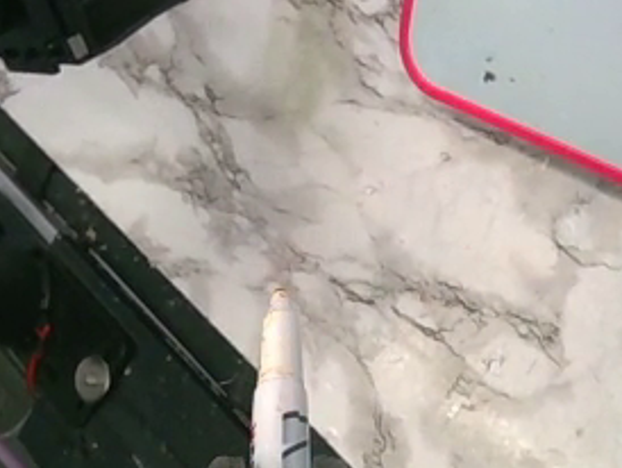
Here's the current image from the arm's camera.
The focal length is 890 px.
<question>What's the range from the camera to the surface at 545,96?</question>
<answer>about 37.8 centimetres</answer>
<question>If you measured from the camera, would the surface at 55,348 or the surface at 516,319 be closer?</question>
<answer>the surface at 516,319</answer>
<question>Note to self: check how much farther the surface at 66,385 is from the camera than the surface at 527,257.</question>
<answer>about 15.6 centimetres</answer>
